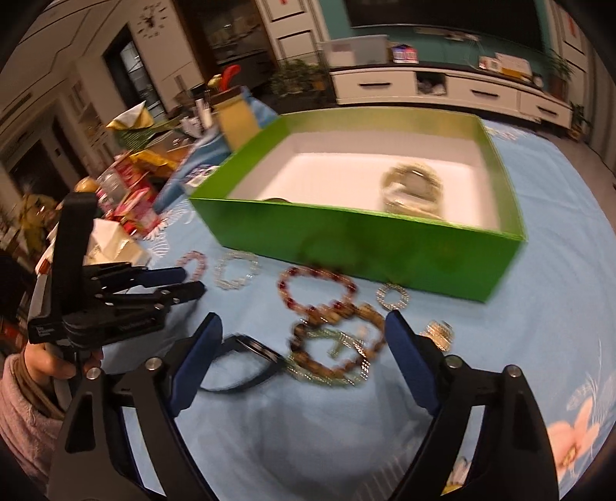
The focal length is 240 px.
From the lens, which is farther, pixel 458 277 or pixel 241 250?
pixel 241 250

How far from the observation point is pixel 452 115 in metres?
0.204

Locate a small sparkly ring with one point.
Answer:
(394, 295)

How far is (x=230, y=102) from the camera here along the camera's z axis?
0.340 metres

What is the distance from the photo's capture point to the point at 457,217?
0.641 ft

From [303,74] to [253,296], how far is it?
193.0cm

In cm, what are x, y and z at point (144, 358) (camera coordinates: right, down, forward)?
(-16.5, 11.0, 18.4)

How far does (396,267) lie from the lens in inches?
6.10

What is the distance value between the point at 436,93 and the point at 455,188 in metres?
1.664

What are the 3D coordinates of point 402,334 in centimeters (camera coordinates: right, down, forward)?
(4.1, 3.5, 8.9)

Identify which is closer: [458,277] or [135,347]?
[458,277]

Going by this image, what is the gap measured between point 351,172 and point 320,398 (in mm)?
252

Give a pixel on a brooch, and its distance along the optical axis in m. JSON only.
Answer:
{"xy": [437, 333], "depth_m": 0.130}

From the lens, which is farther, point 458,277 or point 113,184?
point 113,184

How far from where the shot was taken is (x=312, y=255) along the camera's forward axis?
0.621 ft

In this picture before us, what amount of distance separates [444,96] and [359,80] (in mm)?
622

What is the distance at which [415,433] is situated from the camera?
0.332 feet

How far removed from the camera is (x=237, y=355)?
170 mm

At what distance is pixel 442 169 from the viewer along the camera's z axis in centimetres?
24.8
